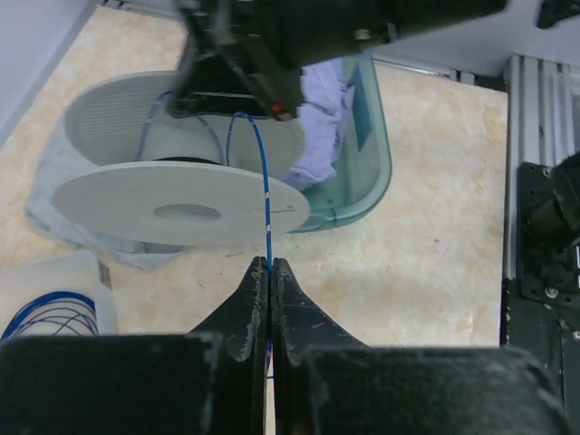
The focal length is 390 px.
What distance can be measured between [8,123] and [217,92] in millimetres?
488

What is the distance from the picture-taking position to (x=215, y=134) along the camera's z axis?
0.974ft

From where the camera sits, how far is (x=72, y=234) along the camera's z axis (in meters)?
0.462

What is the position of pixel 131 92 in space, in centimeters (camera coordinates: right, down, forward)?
(-11.0, -8.6, 26.5)

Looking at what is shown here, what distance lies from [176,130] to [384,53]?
1.609ft

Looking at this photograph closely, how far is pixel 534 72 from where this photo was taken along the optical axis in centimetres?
64.9

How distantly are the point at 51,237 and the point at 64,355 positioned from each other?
53.5 cm

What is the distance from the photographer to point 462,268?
50.6 cm

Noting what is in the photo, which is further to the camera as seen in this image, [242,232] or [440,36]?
[440,36]

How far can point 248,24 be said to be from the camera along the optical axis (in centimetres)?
16.9

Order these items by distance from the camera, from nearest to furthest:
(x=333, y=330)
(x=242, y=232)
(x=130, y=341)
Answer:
(x=130, y=341) < (x=333, y=330) < (x=242, y=232)

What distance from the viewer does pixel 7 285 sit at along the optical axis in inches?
17.87

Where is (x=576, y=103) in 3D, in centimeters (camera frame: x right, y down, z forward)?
(44.6, -17.7, 62.7)

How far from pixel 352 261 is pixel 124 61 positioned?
477 mm

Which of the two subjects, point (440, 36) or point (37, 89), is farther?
point (440, 36)

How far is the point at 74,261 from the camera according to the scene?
0.445 metres

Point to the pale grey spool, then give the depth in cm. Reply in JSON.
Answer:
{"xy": [179, 203], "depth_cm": 29.1}

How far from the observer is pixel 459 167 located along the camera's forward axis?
56.9 centimetres
